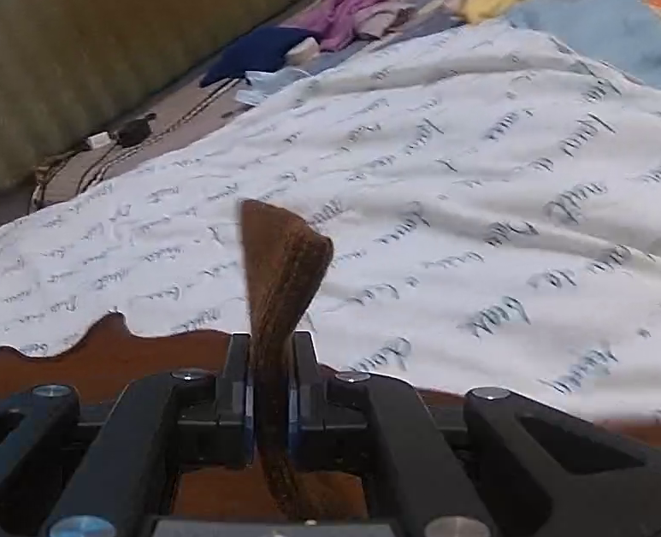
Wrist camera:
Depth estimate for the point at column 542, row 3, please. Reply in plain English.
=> The point at column 542, row 3 has a depth from the camera of 64.7 cm.
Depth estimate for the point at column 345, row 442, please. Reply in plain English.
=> The point at column 345, row 442 has a depth from the camera of 9.4 cm.
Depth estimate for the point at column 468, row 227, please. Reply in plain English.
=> The point at column 468, row 227 has a depth from the camera of 41.9 cm.
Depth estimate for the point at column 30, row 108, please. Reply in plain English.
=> The point at column 30, row 108 has a depth from the camera of 130.7 cm.
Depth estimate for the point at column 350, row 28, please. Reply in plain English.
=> The point at column 350, row 28 has a depth from the camera of 117.6 cm.
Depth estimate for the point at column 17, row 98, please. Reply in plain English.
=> The point at column 17, row 98 has a depth from the camera of 128.6 cm.
